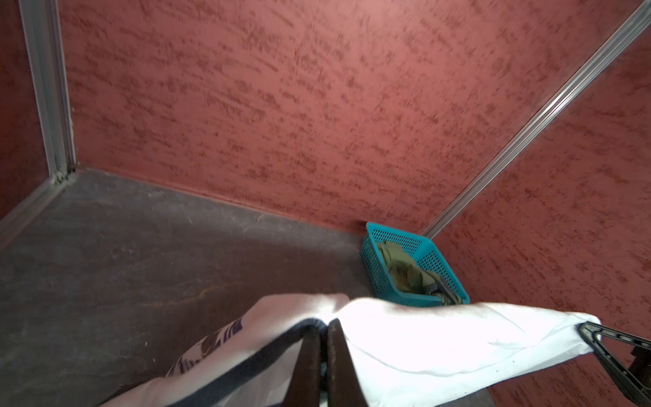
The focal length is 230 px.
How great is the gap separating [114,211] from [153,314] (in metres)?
0.253

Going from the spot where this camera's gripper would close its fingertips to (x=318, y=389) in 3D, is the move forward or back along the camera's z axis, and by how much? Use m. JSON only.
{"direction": "back", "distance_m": 0.031}

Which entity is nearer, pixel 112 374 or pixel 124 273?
pixel 112 374

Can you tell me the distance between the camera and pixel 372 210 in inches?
34.02

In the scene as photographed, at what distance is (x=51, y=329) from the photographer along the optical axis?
34.1 centimetres

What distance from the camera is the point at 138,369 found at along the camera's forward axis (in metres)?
0.355

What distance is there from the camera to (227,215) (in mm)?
658

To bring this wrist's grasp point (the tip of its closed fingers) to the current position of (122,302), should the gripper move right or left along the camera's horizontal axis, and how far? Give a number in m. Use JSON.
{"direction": "left", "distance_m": 0.354}

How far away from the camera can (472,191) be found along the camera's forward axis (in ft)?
2.900

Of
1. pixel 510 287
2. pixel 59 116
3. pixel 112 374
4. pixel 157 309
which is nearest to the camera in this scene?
pixel 112 374

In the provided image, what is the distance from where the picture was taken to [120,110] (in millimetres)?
513

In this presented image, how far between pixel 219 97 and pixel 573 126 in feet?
3.282

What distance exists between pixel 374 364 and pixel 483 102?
77.8cm

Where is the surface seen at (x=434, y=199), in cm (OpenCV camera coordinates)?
(43.5, -1.0, 89.8)

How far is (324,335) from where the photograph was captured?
0.084 meters

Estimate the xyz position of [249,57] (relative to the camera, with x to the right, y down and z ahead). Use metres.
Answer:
(-0.159, -0.292, 0.493)

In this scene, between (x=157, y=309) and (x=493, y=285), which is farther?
(x=493, y=285)

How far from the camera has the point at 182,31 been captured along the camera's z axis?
0.447 m

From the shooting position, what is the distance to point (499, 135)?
0.761 meters

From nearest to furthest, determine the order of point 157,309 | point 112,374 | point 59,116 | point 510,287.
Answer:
point 112,374, point 157,309, point 59,116, point 510,287

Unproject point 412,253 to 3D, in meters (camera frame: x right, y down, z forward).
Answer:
(0.366, 0.198, 0.937)

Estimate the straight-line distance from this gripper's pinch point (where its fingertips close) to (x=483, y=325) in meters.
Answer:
0.166

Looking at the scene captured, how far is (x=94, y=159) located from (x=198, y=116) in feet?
0.943

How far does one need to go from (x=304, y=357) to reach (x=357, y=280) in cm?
68.5

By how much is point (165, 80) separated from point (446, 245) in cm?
104.9

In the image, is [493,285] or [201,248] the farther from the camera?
[493,285]

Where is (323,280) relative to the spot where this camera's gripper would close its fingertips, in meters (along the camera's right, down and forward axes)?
(0.001, 0.160, 0.564)
